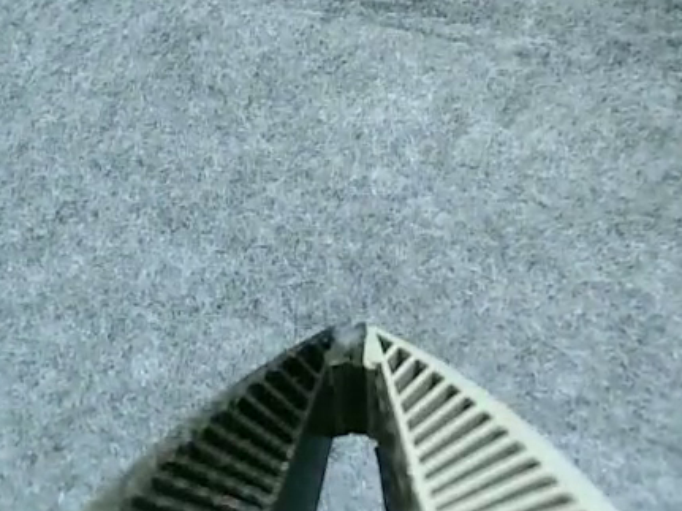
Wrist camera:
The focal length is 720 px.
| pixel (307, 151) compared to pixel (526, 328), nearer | pixel (526, 328) |
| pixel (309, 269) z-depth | 8.7 inches |
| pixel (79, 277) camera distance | 9.2 inches |
